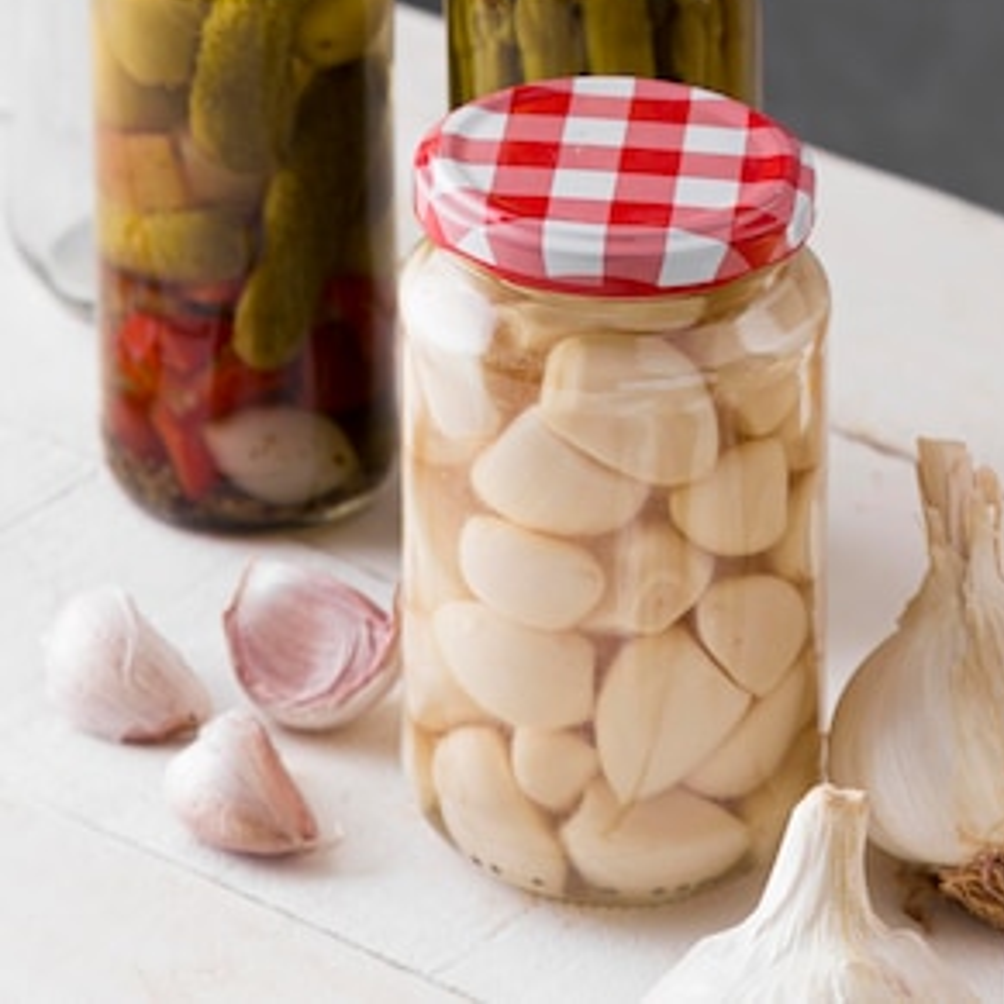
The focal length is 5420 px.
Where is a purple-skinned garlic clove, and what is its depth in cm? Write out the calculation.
Location: (308, 643)
Edges: (236, 588), (377, 698)
Span in pixels = sqrt((377 - 236)**2 + (698 - 588)**2) = 179 px
Physical span ~ 3.2 cm
Distance = focal length * physical span / span in pixels = 5420 * 3.2 / 179 = 96.9 cm
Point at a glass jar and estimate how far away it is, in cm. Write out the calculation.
Location: (615, 484)
Edges: (615, 77), (615, 898)
Span in pixels = 898 - 77 = 821 px
Physical span ~ 13.3 cm
Distance = focal length * physical span / span in pixels = 5420 * 13.3 / 821 = 87.8 cm
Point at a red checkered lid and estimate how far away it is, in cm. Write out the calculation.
Location: (612, 188)
Edges: (415, 177), (812, 194)
Span in pixels = sqrt((812 - 415)**2 + (194 - 177)**2) = 397 px
Physical span ~ 6.4 cm
Distance = focal length * physical span / span in pixels = 5420 * 6.4 / 397 = 87.4 cm
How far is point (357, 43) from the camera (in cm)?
98.3
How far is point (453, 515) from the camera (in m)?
0.887
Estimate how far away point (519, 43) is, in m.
0.961
